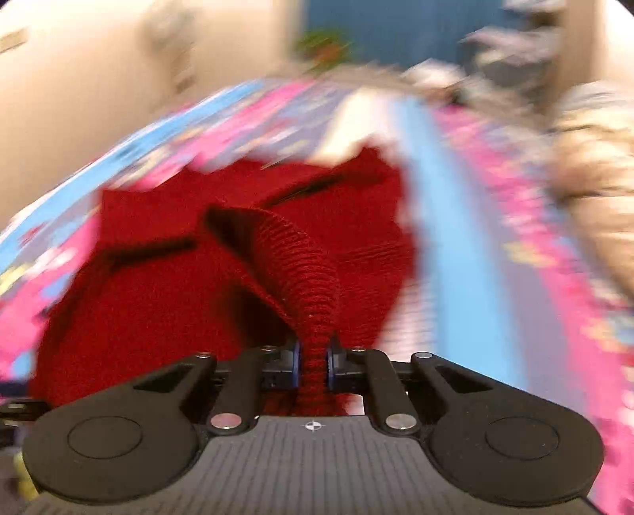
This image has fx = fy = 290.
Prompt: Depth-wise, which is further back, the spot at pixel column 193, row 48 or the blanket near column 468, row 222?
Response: spot at pixel column 193, row 48

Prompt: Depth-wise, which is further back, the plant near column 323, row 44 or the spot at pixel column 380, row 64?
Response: spot at pixel column 380, row 64

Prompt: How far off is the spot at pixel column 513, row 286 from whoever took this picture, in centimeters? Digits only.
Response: 33

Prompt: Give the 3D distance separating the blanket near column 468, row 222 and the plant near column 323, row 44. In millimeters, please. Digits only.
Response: 1897

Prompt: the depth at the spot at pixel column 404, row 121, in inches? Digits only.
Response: 35

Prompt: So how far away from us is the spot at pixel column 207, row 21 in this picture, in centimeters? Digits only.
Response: 142

